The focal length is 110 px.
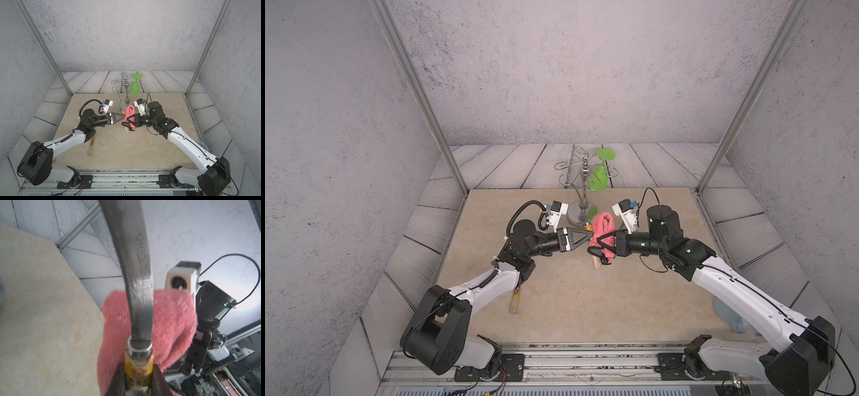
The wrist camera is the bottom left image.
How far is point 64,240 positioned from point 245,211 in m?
0.932

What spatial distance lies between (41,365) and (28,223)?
52.3 cm

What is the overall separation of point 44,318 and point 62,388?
193 mm

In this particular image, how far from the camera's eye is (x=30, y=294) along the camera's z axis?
352mm

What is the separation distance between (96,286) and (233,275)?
77.9 cm

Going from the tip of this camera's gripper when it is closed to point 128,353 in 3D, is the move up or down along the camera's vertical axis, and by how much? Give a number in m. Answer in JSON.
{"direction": "up", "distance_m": 0.023}

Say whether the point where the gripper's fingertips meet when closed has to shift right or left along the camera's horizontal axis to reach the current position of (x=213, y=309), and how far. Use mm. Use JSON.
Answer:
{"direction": "right", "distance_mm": 148}

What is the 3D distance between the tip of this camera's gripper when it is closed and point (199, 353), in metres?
0.103

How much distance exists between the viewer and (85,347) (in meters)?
0.422

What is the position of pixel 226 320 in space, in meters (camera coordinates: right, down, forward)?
(0.569, 0.125, 0.621)

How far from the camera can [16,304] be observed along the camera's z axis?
0.998 feet

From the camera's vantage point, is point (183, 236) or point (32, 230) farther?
point (183, 236)

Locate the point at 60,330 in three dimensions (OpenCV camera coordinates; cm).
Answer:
(-23.5, 10.3, 37.1)

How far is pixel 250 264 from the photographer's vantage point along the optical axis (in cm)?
55.6

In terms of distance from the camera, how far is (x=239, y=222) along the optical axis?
1.760 ft

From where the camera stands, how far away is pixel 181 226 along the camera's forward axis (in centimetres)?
58.0

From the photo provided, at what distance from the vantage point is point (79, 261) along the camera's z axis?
68.1 centimetres

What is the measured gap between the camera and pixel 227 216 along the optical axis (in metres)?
0.541

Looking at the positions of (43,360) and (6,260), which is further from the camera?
(6,260)

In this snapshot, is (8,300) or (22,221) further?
(22,221)

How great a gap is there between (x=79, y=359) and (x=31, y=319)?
18.6 centimetres

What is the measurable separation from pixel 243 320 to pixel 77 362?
87.3 centimetres

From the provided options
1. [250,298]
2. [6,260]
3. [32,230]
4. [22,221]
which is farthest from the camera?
[250,298]

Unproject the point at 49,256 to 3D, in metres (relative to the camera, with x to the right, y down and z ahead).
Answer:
(-0.369, -0.177, 0.527)

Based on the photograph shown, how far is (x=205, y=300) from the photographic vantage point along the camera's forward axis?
0.195 m

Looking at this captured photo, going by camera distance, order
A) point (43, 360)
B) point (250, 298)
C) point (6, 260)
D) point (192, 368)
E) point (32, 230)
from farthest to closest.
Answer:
point (250, 298) > point (32, 230) > point (6, 260) > point (43, 360) > point (192, 368)

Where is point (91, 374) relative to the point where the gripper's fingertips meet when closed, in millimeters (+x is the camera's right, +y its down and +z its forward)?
(-140, 201, 289)
